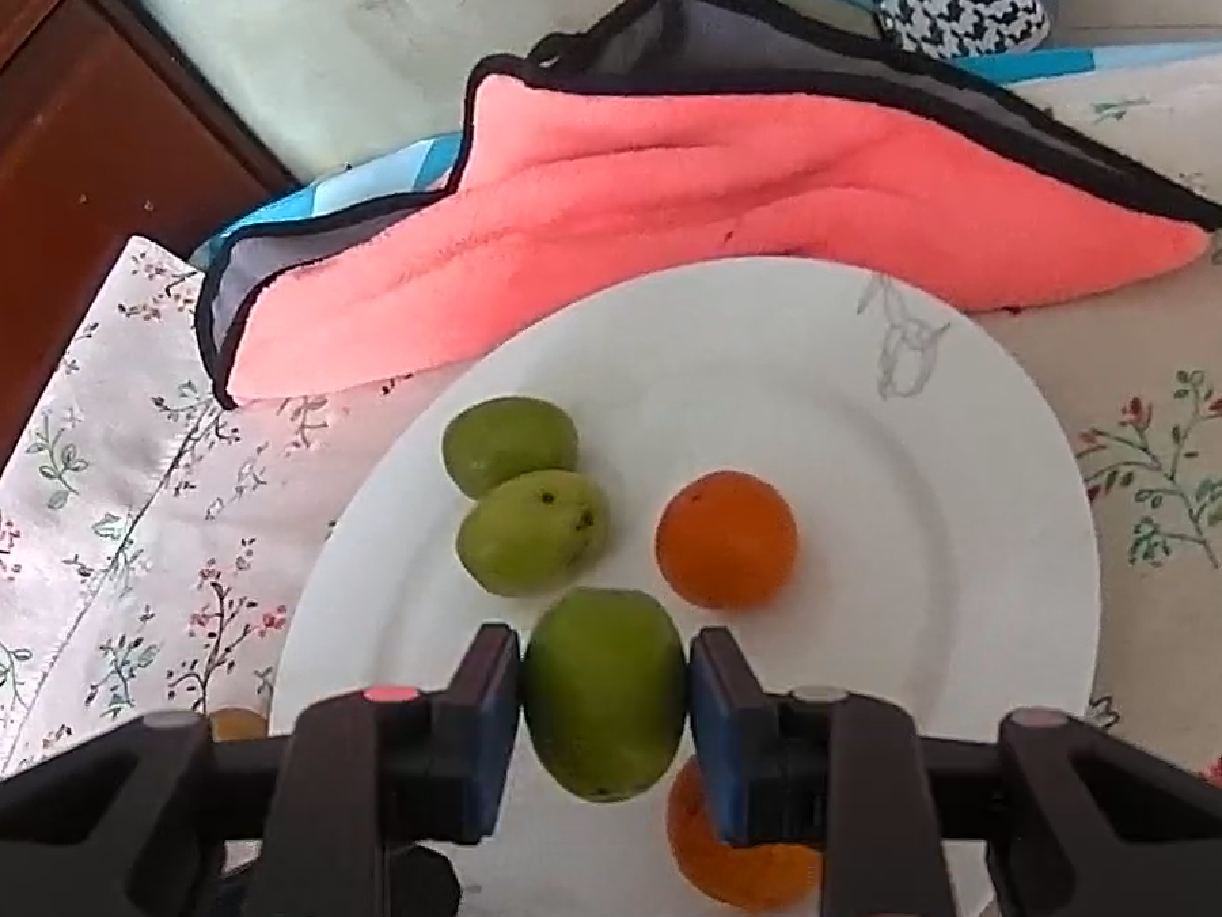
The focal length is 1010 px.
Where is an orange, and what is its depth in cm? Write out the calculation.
Position in the image: (728, 538)
Endpoints: (655, 540), (799, 540)
Span in the image = 799 - 655 = 144 px
Physical span ≈ 3.0 cm
Distance from the camera = focal length · physical span / span in the image = 1010 · 3.0 / 144 = 21.0 cm
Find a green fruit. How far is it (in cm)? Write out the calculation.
Position in the image: (607, 660)
Endpoints: (604, 590), (604, 800)
Span in the image = 800 - 590 = 210 px
Physical span ≈ 2.9 cm
Distance from the camera = focal length · physical span / span in the image = 1010 · 2.9 / 210 = 13.9 cm
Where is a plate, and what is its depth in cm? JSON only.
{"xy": [947, 587], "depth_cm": 19.2}
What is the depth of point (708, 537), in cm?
20.6
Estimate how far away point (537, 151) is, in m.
0.309
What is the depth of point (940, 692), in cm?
18.2
